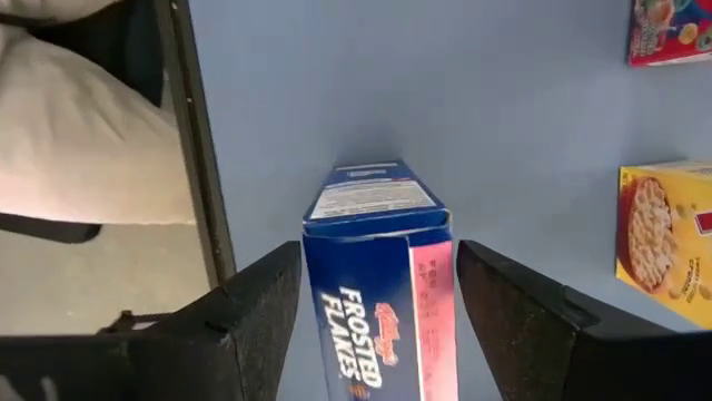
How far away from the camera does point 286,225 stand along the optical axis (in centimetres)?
23.6

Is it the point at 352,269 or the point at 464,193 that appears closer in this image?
the point at 352,269

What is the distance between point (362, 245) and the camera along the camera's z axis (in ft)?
0.319

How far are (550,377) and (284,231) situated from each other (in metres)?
0.190

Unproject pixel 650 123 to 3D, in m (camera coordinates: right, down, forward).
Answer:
(0.178, -0.046, 0.213)

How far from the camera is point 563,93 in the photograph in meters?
0.211

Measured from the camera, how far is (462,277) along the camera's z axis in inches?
4.14

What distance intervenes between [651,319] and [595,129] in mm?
142

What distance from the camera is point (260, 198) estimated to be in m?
0.232

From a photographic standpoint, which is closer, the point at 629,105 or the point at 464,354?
the point at 629,105

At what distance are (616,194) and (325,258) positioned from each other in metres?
0.216

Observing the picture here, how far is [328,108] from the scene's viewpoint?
8.52 inches

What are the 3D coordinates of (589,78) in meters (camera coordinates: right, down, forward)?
(0.138, -0.070, 0.208)

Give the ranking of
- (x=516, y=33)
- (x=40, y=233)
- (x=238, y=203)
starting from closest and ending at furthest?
(x=516, y=33), (x=238, y=203), (x=40, y=233)

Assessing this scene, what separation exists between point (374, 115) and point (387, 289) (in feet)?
0.459

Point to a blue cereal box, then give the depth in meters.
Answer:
[378, 277], 0.098 meters

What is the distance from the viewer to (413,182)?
0.146 meters

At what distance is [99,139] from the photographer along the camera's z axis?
439 millimetres
